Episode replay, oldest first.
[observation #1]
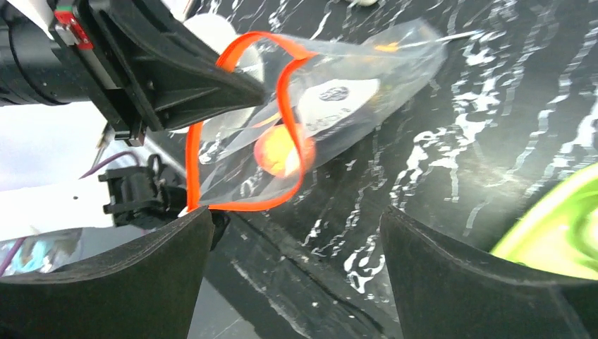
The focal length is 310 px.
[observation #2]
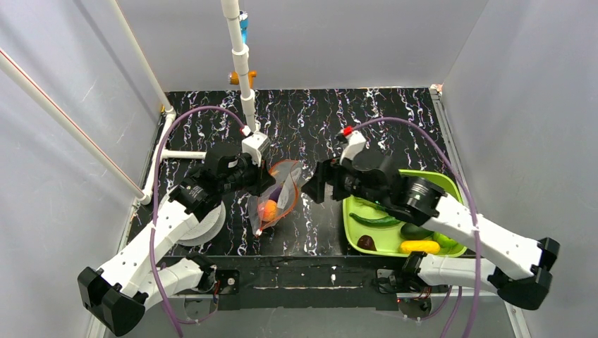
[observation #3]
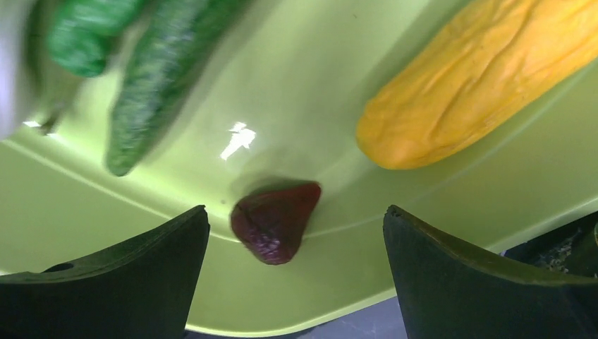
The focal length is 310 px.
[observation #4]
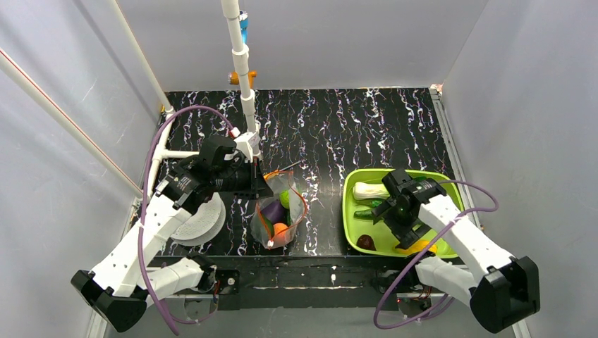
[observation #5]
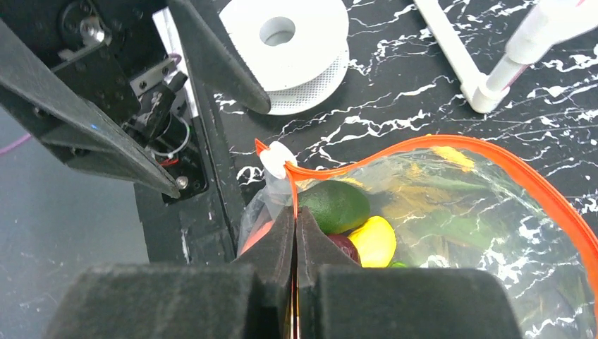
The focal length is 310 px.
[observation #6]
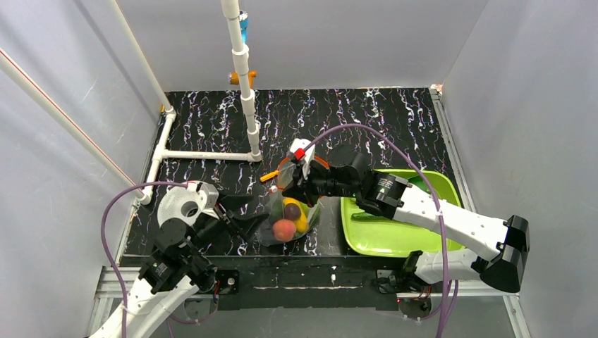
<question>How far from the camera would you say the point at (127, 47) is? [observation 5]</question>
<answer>195 millimetres or so.</answer>
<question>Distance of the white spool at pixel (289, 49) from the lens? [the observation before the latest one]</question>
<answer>Depth: 415 millimetres.</answer>
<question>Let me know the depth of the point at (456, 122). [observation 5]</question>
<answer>It's roughly 412 millimetres from the lens.</answer>
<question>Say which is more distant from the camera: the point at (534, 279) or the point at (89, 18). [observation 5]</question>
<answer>It would be the point at (534, 279).</answer>
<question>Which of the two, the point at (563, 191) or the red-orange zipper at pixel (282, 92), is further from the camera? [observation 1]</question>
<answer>The point at (563, 191) is the farther one.</answer>
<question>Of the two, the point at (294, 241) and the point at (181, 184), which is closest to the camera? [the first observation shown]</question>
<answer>The point at (294, 241), I think.</answer>
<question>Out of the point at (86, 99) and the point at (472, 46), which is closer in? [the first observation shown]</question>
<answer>The point at (86, 99) is nearer.</answer>
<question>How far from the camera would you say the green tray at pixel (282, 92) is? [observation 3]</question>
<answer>Its depth is about 167 millimetres.</answer>
